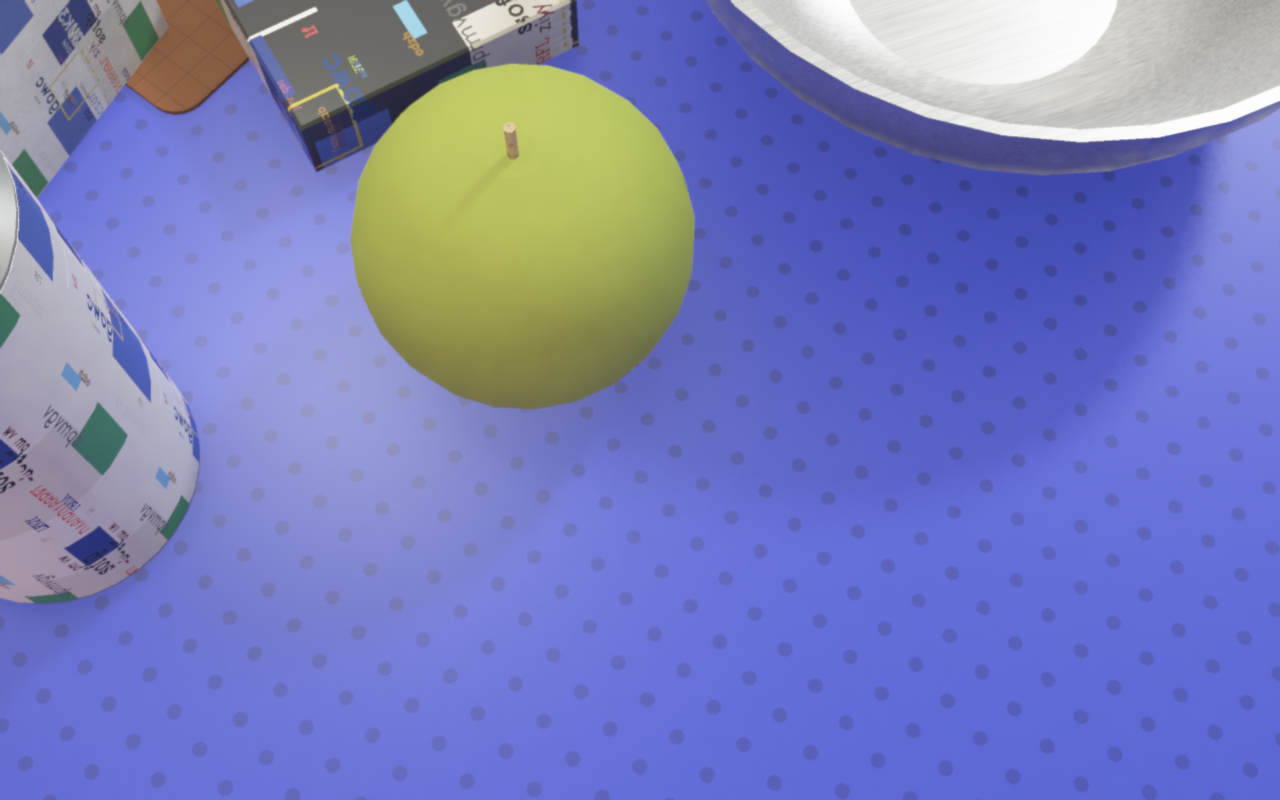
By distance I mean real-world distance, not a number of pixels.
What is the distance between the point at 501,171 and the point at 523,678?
117mm

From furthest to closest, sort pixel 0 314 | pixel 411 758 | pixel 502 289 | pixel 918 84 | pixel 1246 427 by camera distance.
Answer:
pixel 918 84 → pixel 1246 427 → pixel 411 758 → pixel 502 289 → pixel 0 314

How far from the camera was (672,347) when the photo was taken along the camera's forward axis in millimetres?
365

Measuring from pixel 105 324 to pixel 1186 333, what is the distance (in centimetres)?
25.9

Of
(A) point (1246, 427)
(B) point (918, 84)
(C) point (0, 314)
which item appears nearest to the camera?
(C) point (0, 314)

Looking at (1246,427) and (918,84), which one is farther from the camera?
(918,84)

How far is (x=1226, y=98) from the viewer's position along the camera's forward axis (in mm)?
361

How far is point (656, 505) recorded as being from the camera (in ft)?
1.146

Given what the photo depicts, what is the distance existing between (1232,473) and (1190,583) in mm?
31

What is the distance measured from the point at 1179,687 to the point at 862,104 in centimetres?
15.3

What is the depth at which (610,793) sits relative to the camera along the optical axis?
0.324 meters

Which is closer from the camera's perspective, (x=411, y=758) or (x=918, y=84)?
(x=411, y=758)

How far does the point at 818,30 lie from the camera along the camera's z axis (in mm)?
394

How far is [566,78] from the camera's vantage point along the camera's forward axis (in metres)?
0.319

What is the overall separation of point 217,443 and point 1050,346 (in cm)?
21.0

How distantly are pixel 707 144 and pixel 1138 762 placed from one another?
0.189 m

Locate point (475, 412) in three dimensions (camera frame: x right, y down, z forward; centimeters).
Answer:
(-4.1, 0.3, 35.8)

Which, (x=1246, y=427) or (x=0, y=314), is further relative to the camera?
(x=1246, y=427)

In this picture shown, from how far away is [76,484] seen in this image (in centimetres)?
29.0

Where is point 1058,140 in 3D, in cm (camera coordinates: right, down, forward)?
(9.1, -5.6, 31.2)

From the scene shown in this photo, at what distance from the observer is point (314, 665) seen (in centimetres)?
33.4

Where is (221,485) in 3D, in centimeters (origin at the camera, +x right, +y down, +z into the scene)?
(-10.2, 2.1, 35.0)

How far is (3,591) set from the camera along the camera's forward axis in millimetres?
324
